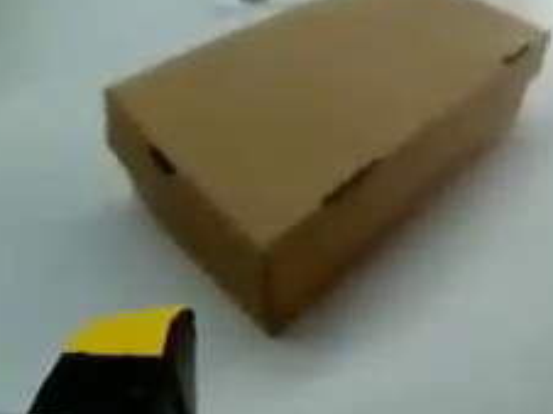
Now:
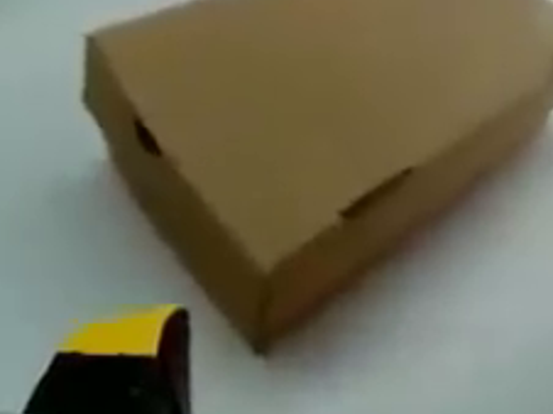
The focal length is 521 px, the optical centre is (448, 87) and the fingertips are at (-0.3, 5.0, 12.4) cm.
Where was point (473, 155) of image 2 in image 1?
[439, 149]
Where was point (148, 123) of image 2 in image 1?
[162, 149]
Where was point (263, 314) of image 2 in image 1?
[267, 293]
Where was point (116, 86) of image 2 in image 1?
[132, 125]
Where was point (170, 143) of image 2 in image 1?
[183, 162]
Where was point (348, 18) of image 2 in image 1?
[325, 47]
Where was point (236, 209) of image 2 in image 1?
[240, 204]
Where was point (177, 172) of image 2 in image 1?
[190, 184]
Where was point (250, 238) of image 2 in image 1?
[253, 224]
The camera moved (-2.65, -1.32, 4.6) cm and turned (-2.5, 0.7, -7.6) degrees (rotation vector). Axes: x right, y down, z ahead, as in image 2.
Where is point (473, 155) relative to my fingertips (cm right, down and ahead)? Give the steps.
In image 1: (439, 149)
Lens distortion: small
With the camera's turn undone = (439, 149) rotated by (2.5, -0.7, 7.6) degrees = (426, 124)
Parallax in x = 426 - 473 = -47 px
Pixels from centre = 426 - 448 = -22 px
Depth = (focal length * move right - pixels from centre * move ahead) / parallax = (521 * (-2.65) - (-22) * 4.6) / (-47) = (-1380.65 - (-101.2)) / (-47) = -1279.45 / (-47) = 27.2 cm
Right of the camera = (x - centre x) * depth / focal length = (473 - 448) * 27.2 / 521 = 1.3 cm
Down from the camera = (y - centre y) * depth / focal length = (155 - 87) * 27.2 / 521 = 3.6 cm
Offset = (right, down, depth) - fingertips = (1.3, 3.6, 27.2) - (-0.3, 5.0, 12.4) = (1.6, -1.4, 14.8) cm
Is that point where the fingertips would close? no
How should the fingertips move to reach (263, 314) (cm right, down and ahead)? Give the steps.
In image 1: (267, 293)
Lens distortion: too large to triangulate
Depth by eye ~ 18.2 cm
Right of the camera ~ -7.3 cm
Down from the camera ~ 9.0 cm
Offset = (right, down, depth) - fingertips = (-7.3, 9.0, 18.2) - (-0.3, 5.0, 12.4) = (-7.0, 4.0, 5.8) cm
Is that point where the fingertips would close? no
